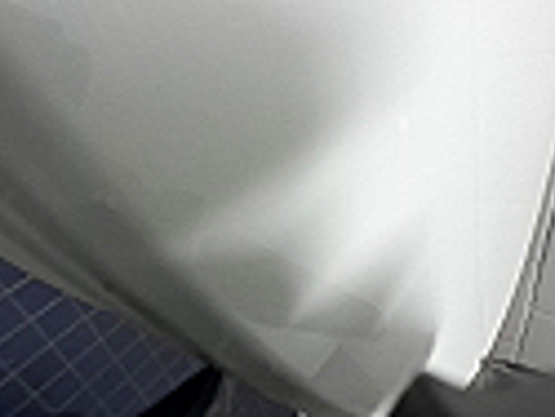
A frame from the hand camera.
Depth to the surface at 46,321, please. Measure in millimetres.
567

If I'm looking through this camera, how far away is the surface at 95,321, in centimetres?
62.6

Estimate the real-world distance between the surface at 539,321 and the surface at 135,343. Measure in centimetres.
63.2

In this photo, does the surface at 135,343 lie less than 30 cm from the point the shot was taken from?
No

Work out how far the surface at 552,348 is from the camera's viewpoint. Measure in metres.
0.521

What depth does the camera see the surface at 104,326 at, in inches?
25.3

